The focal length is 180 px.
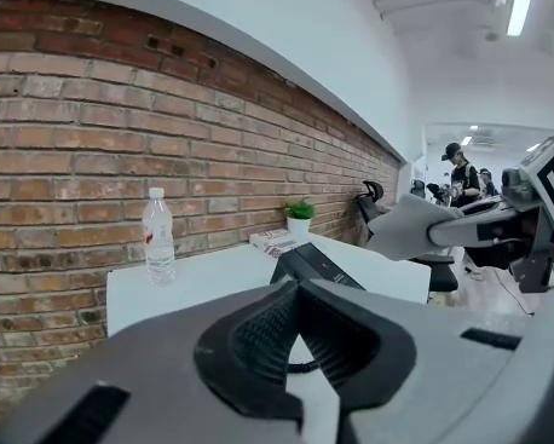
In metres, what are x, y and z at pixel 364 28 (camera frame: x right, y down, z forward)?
(0.615, -1.384, 0.782)

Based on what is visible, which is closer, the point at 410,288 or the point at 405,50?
the point at 410,288

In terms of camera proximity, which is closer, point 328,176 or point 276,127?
point 276,127

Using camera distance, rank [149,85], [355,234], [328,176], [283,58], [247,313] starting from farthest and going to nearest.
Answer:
[355,234] → [328,176] → [283,58] → [149,85] → [247,313]

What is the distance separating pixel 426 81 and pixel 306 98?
3062 millimetres

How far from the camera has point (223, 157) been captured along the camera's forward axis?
0.57 meters

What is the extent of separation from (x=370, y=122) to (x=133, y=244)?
1.39m

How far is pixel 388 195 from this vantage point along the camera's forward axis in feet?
7.15

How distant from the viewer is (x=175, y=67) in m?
0.38

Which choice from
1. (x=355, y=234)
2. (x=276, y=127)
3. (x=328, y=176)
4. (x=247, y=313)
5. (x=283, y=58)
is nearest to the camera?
(x=247, y=313)

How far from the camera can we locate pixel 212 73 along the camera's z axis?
45.7cm

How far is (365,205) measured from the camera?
3.689 ft

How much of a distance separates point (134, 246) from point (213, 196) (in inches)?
10.92

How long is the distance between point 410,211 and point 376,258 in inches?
19.24

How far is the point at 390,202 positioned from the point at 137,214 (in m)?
2.72

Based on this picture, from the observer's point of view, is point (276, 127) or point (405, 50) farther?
point (405, 50)

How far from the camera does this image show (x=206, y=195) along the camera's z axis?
566mm

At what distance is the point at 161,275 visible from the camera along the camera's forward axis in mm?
402

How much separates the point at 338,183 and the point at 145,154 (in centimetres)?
104.2

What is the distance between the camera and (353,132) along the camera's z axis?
115.6 cm

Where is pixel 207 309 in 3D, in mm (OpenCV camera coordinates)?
(-34, 43, 85)

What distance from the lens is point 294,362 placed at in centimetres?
25.3

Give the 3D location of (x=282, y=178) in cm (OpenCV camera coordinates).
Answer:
(2.2, -18.9, 77.8)
